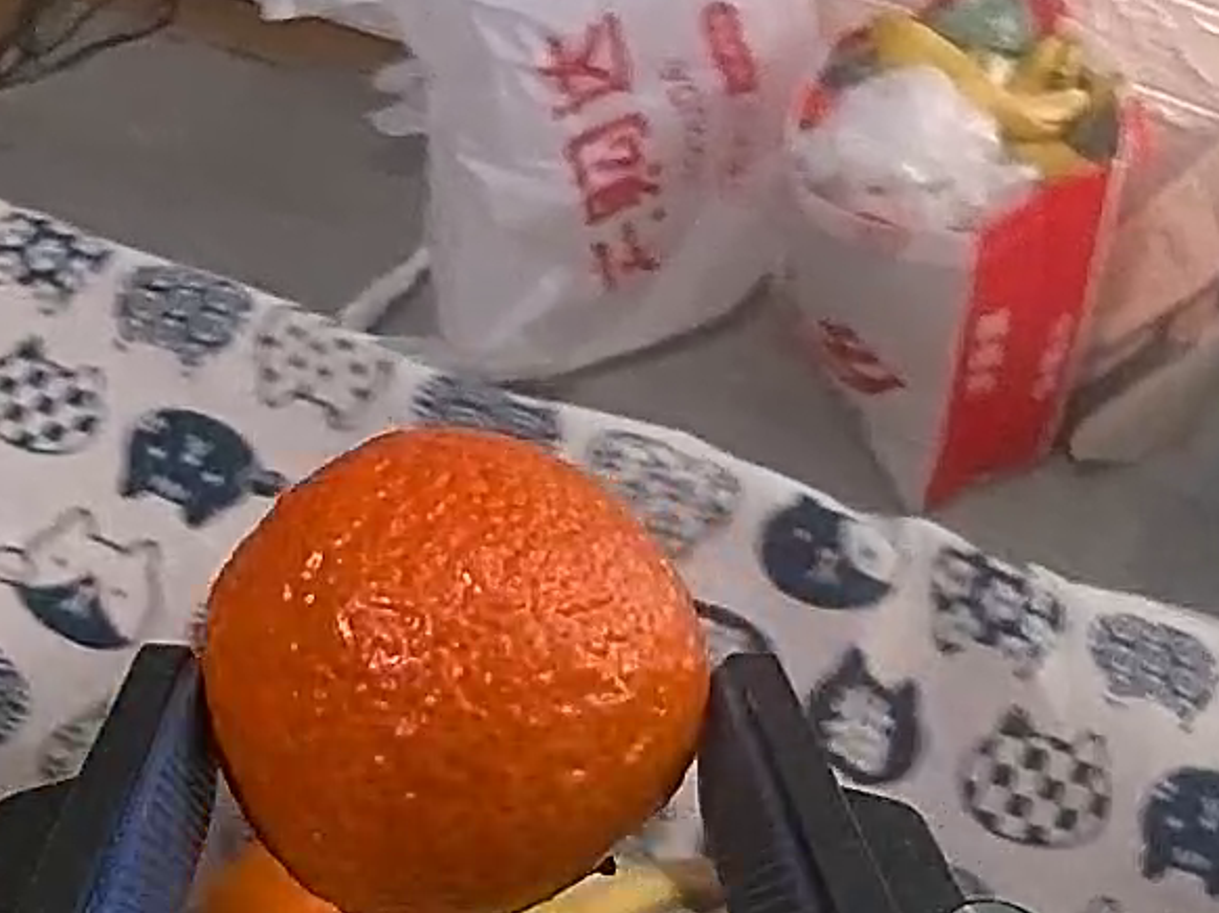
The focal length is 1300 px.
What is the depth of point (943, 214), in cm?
58.8
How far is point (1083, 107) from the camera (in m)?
0.66
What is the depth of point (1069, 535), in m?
0.76
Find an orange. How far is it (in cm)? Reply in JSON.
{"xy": [457, 658], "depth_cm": 9.9}
